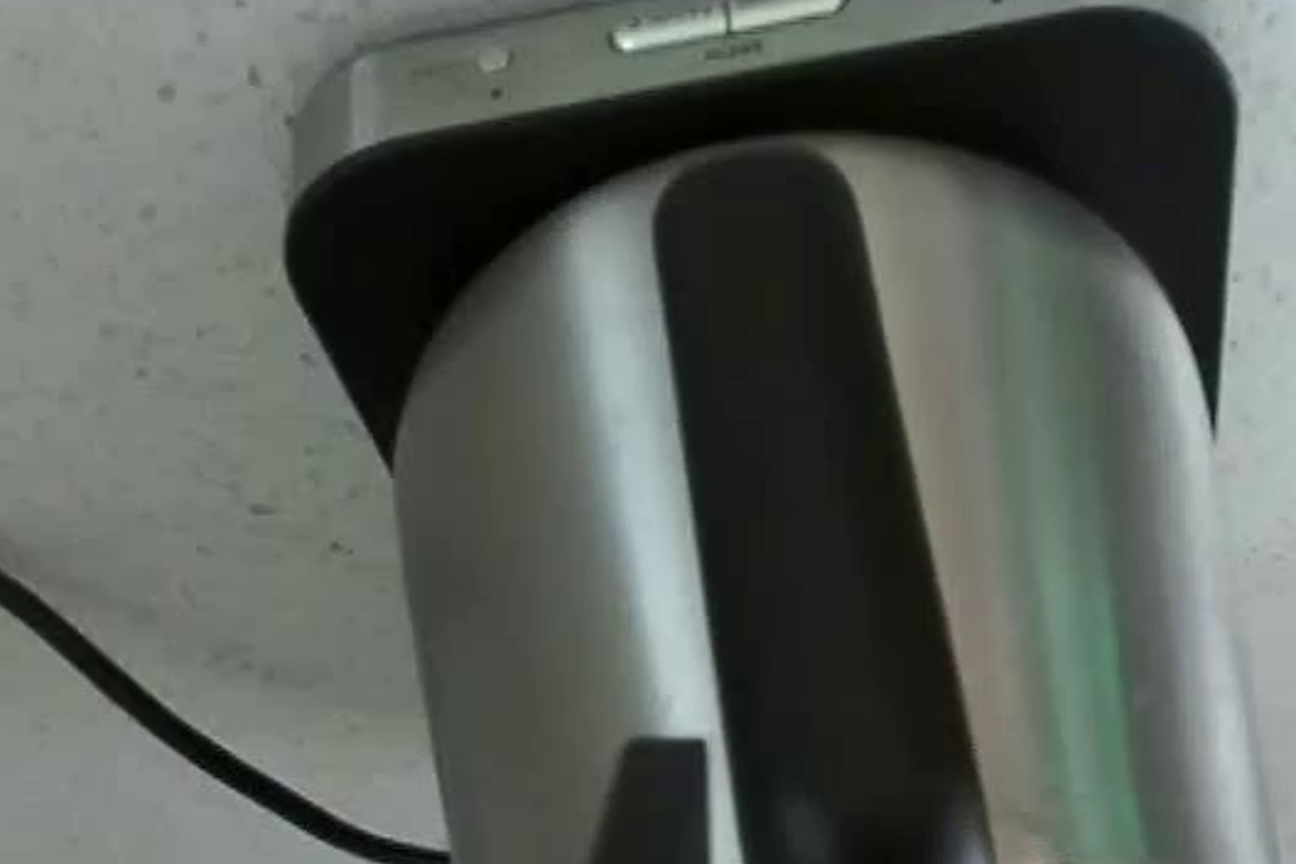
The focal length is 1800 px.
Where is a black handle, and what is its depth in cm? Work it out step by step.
Pixel: (852, 764)
Edges: (710, 635), (937, 592)
Size in the image = √((937 - 710)² + (635 - 592)²) = 231 px
True size ≈ 2.8 cm
Depth = focal length × true size / size in the image = 1800 × 2.8 / 231 = 21.8 cm
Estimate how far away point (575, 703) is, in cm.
27.6
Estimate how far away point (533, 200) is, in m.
0.31
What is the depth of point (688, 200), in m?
0.25
